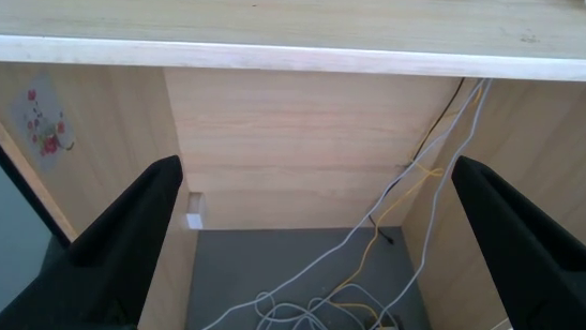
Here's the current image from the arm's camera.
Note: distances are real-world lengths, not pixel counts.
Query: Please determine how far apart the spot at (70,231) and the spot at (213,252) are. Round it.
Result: Approx. 82 centimetres
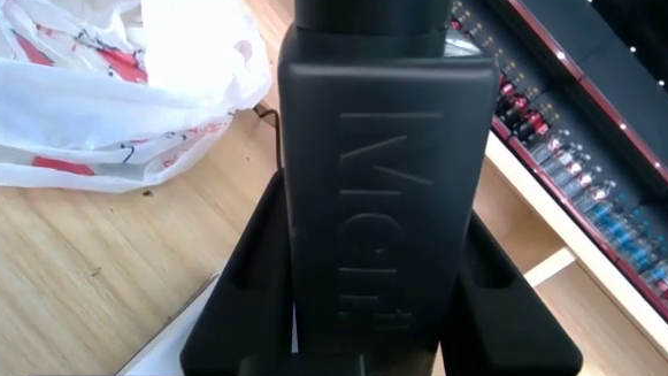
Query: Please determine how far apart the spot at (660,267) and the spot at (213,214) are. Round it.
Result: Approx. 235 centimetres
